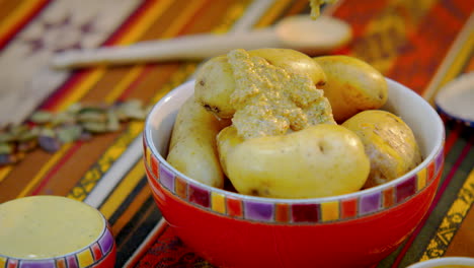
[request] Does the spoon handle seen at (169, 50) or the boiled potato seen at (295, 162) sit farther from the camera?
[reply] My answer is the spoon handle.
[request] ok so the bowl rim seen at (299, 201) and the surface at (292, 3), which one is further away from the camera in this shot
[reply] Probably the surface at (292, 3).
[request] Distance of the surface at (166, 75) from the lens?
[reply] About 731 mm.
[request] How far off is the surface at (373, 85) from whoever took this picture?
[reply] 489 mm from the camera.
[request] Work out how far the boiled potato seen at (295, 162) is from the spoon handle seen at (169, 50).
[reply] approx 353 mm
[request] What is the true 3D distance from the surface at (292, 3) to the bowl rim seen at (299, 201)?
[reply] Around 476 mm, point to point.
